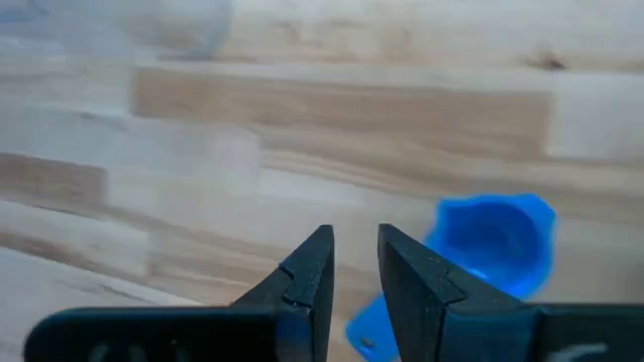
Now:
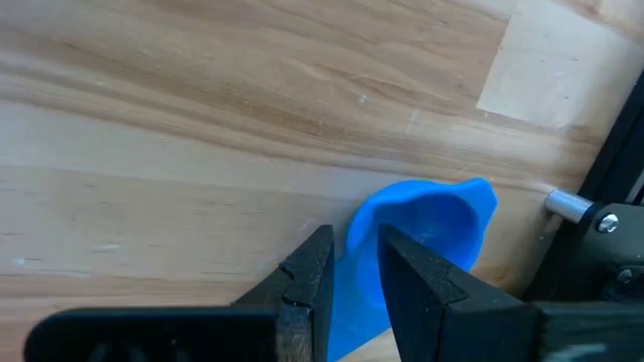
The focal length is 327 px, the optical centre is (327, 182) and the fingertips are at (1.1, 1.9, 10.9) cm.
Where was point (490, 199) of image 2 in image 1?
[546, 210]
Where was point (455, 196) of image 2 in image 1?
[514, 206]
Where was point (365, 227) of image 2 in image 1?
[439, 235]
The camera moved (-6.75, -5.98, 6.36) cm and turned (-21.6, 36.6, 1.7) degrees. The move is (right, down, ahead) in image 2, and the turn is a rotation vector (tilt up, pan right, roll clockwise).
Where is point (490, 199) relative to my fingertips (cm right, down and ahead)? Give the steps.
Same point in image 1: (546, 210)
Lens distortion: small
Without the rotation = (546, 210) rotated by (21.6, -36.6, -1.7) degrees = (311, 83)
Parallax in x = 311 - 490 = -179 px
Pixels from centre = 311 - 327 = -16 px
Depth = (focal length × move right - pixels from centre × move ahead) / parallax = (327 × (-6.75) - (-16) × 6.36) / (-179) = (-2207.25 - (-101.76)) / (-179) = -2105.49 / (-179) = 11.8 cm
Right of the camera = (x - centre x) × depth / focal length = (490 - 327) × 11.8 / 327 = 5.9 cm
Down from the camera = (y - centre y) × depth / focal length = (199 - 182) × 11.8 / 327 = 0.6 cm
Offset = (right, down, depth) - fingertips = (5.9, 0.6, 11.8) - (1.1, 1.9, 10.9) = (4.8, -1.3, 0.9) cm
Would the fingertips close on that exact spot? maybe
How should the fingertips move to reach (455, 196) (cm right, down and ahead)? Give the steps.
Same point in image 1: (514, 206)
Lens distortion: small
Without the rotation = (514, 206) rotated by (21.6, -36.6, -1.7) degrees = (287, 78)
Parallax in x = 287 - 455 = -168 px
Pixels from centre = 287 - 327 = -40 px
Depth = (focal length × move right - pixels from centre × move ahead) / parallax = (327 × (-6.75) - (-40) × 6.36) / (-168) = (-2207.25 - (-254.4)) / (-168) = -1952.85 / (-168) = 11.6 cm
Right of the camera = (x - centre x) × depth / focal length = (455 - 327) × 11.6 / 327 = 4.5 cm
Down from the camera = (y - centre y) × depth / focal length = (196 - 182) × 11.6 / 327 = 0.5 cm
Offset = (right, down, depth) - fingertips = (4.5, 0.5, 11.6) - (1.1, 1.9, 10.9) = (3.4, -1.4, 0.7) cm
Would the fingertips close on that exact spot? maybe
